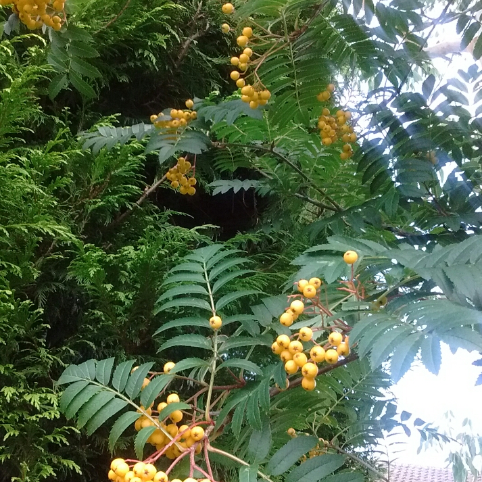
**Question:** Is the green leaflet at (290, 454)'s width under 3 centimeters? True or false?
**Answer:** True.

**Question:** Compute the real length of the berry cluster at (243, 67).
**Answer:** 10 centimeters.

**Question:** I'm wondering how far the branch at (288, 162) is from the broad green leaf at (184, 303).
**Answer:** 21 centimeters.

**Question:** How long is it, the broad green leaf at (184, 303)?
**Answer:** 4 centimeters.

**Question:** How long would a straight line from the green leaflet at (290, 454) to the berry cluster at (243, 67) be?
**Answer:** 34 centimeters.

